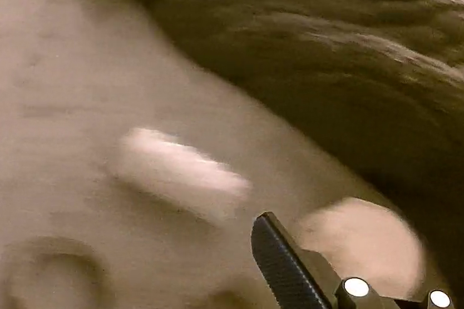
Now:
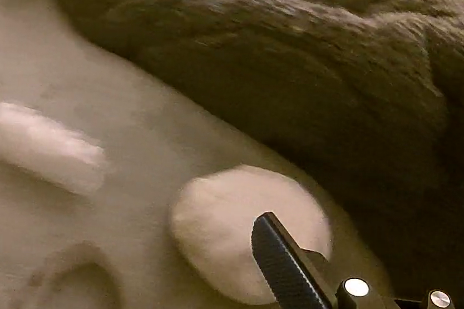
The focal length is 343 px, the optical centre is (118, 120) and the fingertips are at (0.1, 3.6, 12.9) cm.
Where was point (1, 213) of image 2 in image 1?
[133, 242]
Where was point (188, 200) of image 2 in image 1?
[323, 231]
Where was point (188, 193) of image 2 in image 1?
[321, 224]
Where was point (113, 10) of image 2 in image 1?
[224, 34]
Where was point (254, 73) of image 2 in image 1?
[365, 113]
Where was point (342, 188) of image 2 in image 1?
[428, 221]
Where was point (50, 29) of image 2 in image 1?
[148, 45]
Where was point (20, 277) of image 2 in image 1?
[163, 308]
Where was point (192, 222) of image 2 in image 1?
[330, 253]
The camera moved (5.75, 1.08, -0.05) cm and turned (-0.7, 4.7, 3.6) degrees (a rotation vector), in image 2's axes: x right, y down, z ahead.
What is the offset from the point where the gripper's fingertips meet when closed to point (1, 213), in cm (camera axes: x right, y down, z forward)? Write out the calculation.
In image 1: (133, 242)
Lens distortion: too large to triangulate
Depth by eye: about 16.4 cm
Right of the camera: about -6.0 cm
Down from the camera: about 4.8 cm
Offset = (right, down, depth) - fingertips = (-6.0, 4.8, 16.4) - (0.1, 3.6, 12.9) = (-6.1, 1.2, 3.5) cm
Between the fingers? no
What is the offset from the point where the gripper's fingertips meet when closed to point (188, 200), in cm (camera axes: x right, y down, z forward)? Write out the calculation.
In image 1: (323, 231)
Lens distortion: too large to triangulate
Depth by eye: about 14.3 cm
Right of the camera: about 3.0 cm
Down from the camera: about 3.5 cm
Offset = (right, down, depth) - fingertips = (3.0, 3.5, 14.3) - (0.1, 3.6, 12.9) = (2.9, -0.1, 1.4) cm
Between the fingers? maybe
